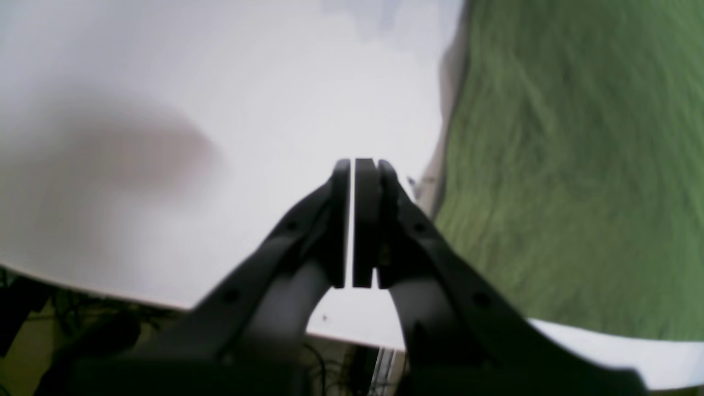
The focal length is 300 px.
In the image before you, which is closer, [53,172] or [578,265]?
[53,172]

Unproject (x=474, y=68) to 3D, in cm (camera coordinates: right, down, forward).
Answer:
(7.5, -8.6, 19.3)

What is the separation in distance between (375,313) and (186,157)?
136 mm

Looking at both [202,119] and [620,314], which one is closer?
[202,119]

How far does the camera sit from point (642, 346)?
0.212m

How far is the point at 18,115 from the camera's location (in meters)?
0.145

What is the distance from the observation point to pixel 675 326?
21.4 cm

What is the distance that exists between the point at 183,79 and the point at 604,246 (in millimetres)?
284

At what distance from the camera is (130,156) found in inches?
6.02

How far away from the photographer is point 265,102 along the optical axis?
6.47 inches

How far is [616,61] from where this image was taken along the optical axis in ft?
0.716

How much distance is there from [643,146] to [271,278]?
0.284m

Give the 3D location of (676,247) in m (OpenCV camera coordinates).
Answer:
(0.235, 0.034, 0.216)

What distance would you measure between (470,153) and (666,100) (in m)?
0.178

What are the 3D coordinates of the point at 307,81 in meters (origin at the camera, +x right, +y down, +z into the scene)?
(-0.028, -0.068, 0.169)

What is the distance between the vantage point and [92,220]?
0.150m

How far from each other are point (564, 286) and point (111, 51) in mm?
300

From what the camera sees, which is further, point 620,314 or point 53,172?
point 620,314

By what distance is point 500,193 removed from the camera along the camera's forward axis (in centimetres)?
19.1

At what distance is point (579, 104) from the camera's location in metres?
0.211

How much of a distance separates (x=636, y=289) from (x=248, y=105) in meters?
0.285
